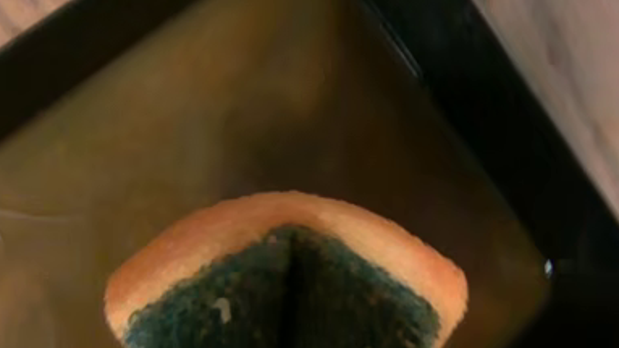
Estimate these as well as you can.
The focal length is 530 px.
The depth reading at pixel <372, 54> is 197 millimetres.
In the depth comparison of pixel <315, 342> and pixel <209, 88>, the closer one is pixel <315, 342>.
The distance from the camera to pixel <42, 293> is 154 millimetres.
